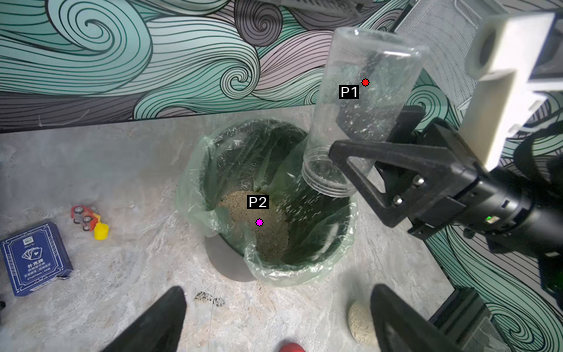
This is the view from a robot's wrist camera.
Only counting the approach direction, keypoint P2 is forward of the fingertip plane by 10.9 inches.
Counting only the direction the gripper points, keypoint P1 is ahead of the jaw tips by 3.3 inches.
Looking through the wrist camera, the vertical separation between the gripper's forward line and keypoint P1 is 3.3 inches up.
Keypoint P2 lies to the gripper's left.
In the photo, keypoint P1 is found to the right of the gripper.
